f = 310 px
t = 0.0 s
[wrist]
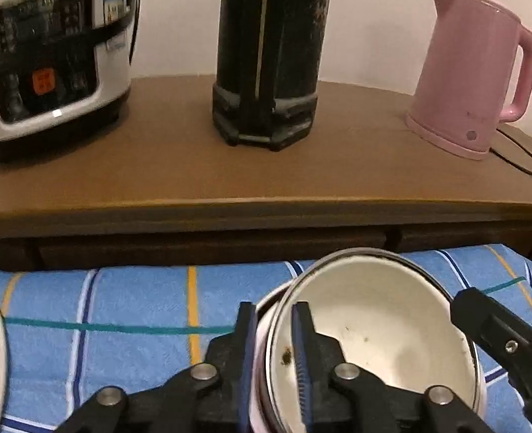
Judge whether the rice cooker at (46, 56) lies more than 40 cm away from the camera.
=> no
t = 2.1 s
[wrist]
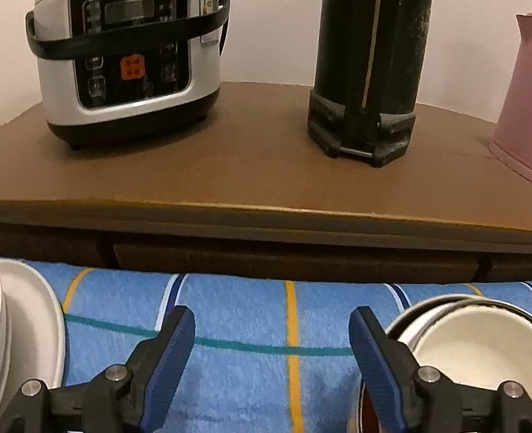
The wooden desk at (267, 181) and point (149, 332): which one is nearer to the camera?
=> point (149, 332)
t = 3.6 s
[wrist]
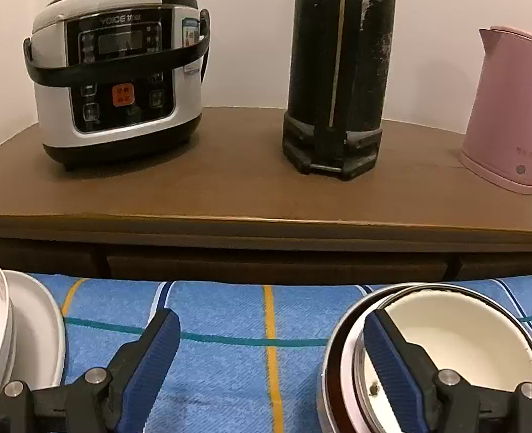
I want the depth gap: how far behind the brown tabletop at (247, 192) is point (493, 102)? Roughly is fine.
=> about 5 cm
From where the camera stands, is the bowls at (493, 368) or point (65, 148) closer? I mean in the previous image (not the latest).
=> the bowls at (493, 368)
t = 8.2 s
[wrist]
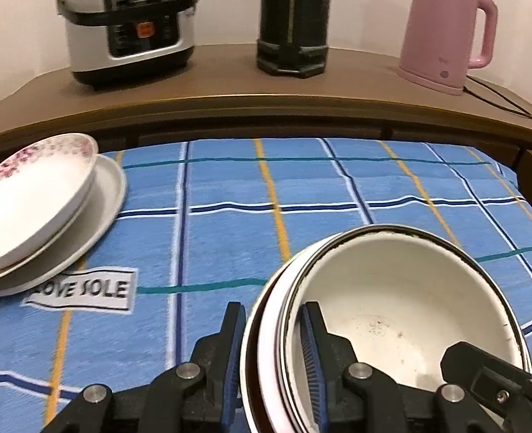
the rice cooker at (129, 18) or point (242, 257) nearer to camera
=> point (242, 257)
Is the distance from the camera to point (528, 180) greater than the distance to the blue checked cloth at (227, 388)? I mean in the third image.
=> yes
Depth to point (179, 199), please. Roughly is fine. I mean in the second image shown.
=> about 21 cm
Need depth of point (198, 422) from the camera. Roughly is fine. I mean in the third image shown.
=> about 14 cm
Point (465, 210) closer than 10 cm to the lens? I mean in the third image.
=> no
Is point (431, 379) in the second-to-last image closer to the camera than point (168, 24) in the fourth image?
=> yes
